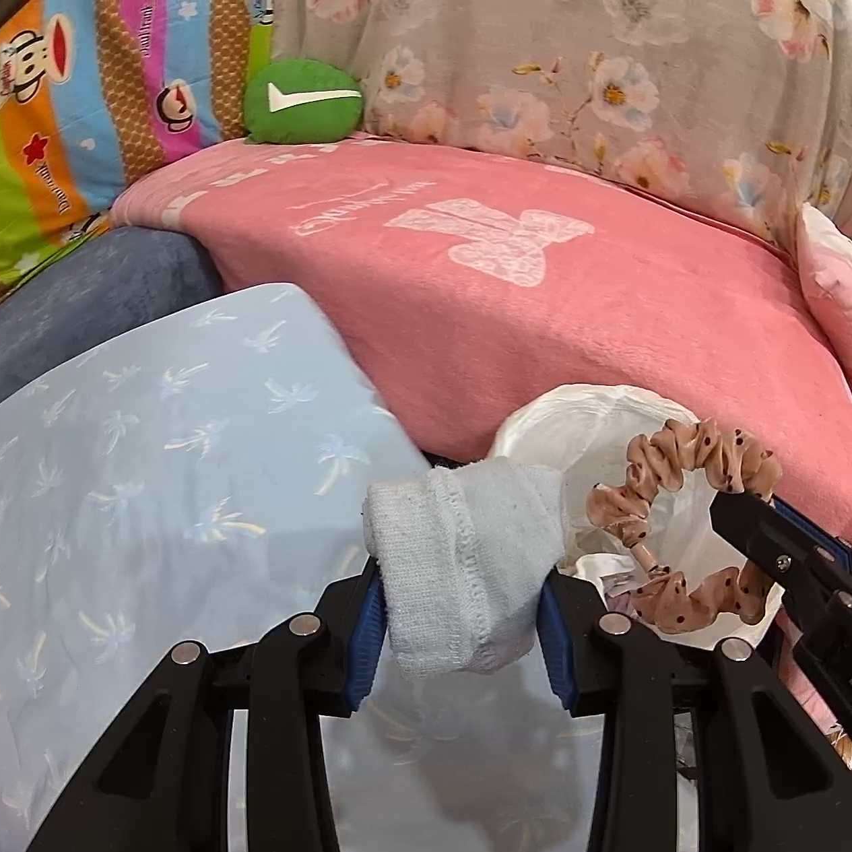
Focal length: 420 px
Q: How wide is the white cloth at (466, 545) from the gripper's point of view (mm)?
A: The breadth of the white cloth at (466, 545) is about 42 mm.
